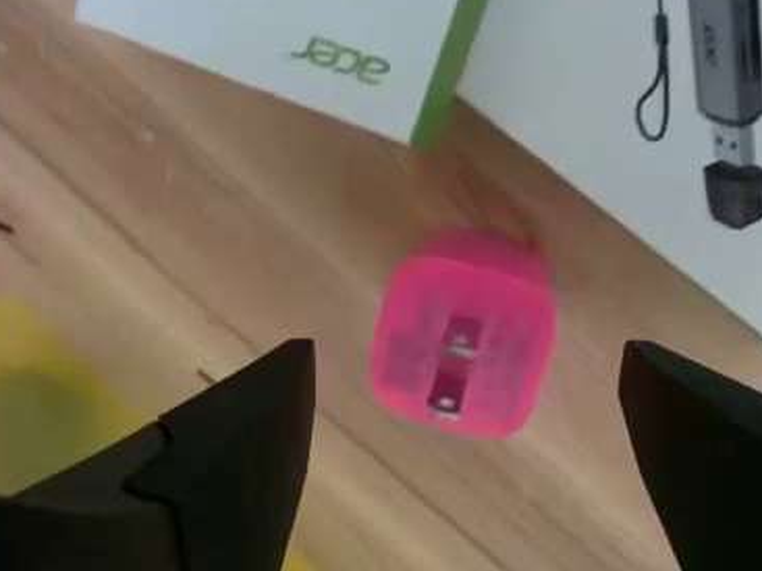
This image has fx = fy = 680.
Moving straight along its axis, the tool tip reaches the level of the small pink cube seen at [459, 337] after 0.020 metres.
